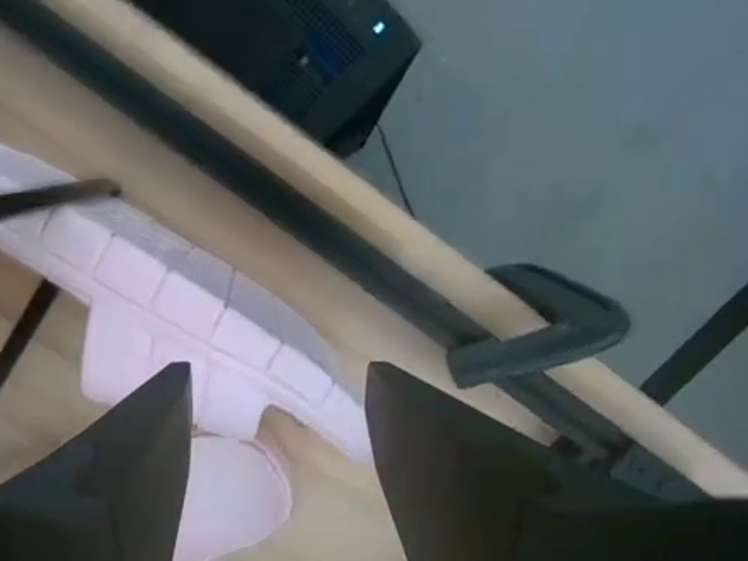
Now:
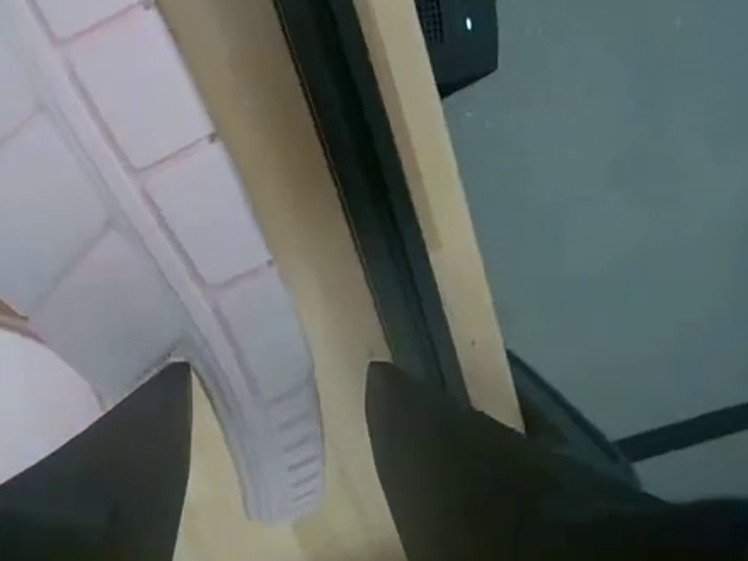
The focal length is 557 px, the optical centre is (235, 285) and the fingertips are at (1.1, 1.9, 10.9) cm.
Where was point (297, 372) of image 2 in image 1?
[324, 381]
